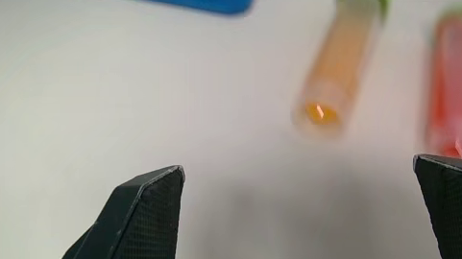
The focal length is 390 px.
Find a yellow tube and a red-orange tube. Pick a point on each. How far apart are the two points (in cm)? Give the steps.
Yellow tube: at (343, 53), depth: about 20.6 cm
Red-orange tube: at (461, 81), depth: about 19.9 cm
Offset in the image plane: about 6.2 cm
Depth offset = 20.6 - 19.9 = 0.7 cm
Total distance = sqrt(offset in the image plane^2 + depth offset^2) = sqrt(6.2^2 + 0.7^2) = 6.2 cm
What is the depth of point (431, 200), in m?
0.10
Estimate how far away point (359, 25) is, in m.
0.22
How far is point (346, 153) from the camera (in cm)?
19.0
